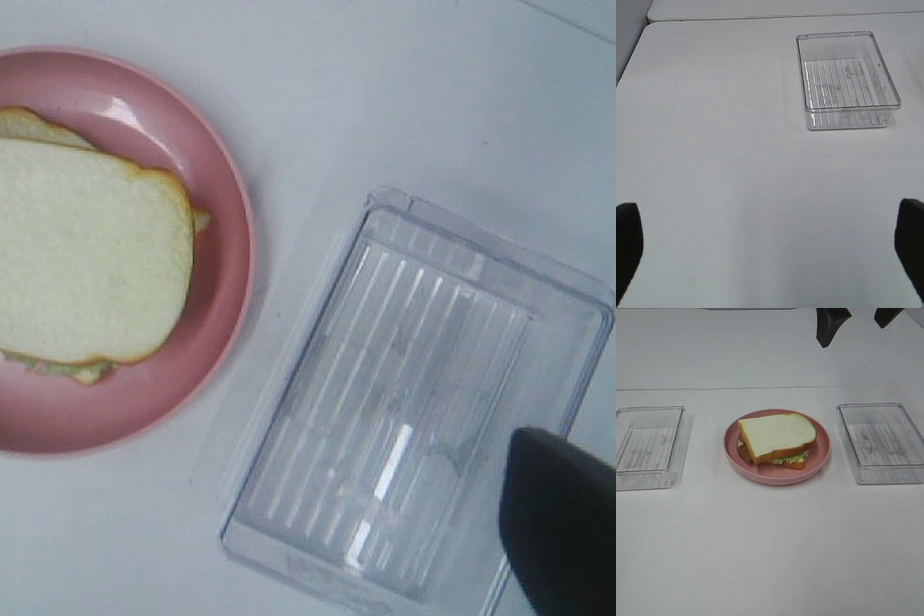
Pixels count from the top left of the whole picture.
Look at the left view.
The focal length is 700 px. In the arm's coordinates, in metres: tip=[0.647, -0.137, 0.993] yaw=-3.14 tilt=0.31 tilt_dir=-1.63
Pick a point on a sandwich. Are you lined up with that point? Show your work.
Sandwich: pixel (41, 252)
Where the gripper would land: (201, 344)
Gap right in the picture ≈ -0.077 m
Gap up in the picture ≈ 0.046 m
Picture right, in the arm's axes = (cos(yaw), sin(yaw)) = (cos(-3.14), sin(-3.14)) = (-1.000, -0.002)
Picture up, in the arm's axes = (-sin(yaw), cos(yaw)) = (0.002, -1.000)
Move = gap right * picture right + gap up * picture up = -0.077 * (-1.000, -0.002) + 0.046 * (0.002, -1.000) = (0.077, -0.046) m
New position = tip + move = (0.647, -0.137) + (0.077, -0.046) = (0.724, -0.183) m
Length of the move = sqrt(0.077^2 + (-0.046)^2) = 0.090 m
Lined up (within 0.02 m)? 0.090 >= 0.02, so no
